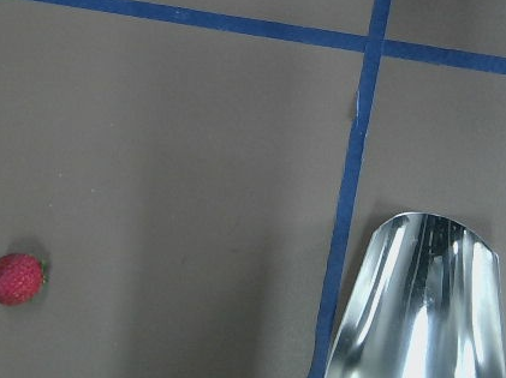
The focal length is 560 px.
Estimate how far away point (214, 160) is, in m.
0.34
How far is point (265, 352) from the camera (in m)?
0.34
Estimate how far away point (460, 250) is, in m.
0.32
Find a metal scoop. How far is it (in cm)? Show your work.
Location: (416, 333)
Edges: (341, 319), (501, 319)
Span in pixels = 501 - 341 = 160 px
Real span ≈ 9.1 cm
Distance = focal length · real span / span in pixels = 560 · 9.1 / 160 = 31.9 cm
